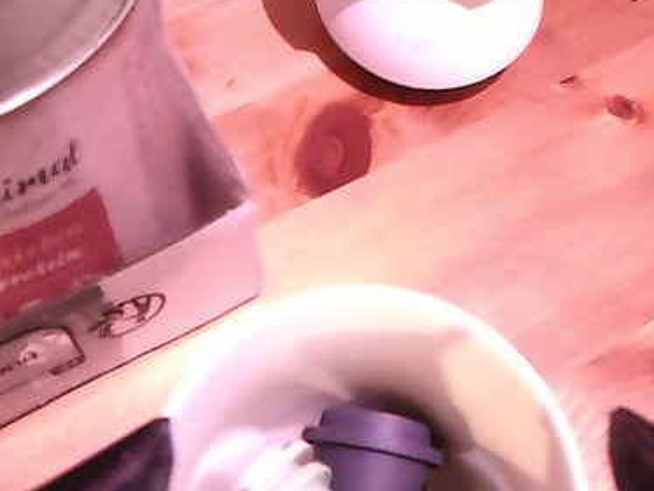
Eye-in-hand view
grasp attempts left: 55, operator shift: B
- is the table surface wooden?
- Yes, it's wood with visible grain and knots.
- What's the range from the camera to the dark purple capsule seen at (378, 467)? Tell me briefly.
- Maybe 176 mm.
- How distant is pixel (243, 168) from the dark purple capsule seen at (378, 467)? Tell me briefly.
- Roughly 123 mm in a straight line.
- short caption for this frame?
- Round containers and a box on wood
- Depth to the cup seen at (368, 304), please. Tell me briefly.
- I'd estimate 169 mm.
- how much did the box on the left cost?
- I can't tell what the box cost from a photo.
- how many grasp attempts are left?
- There are 55 grasp attempts left.
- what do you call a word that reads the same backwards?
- A palindrome
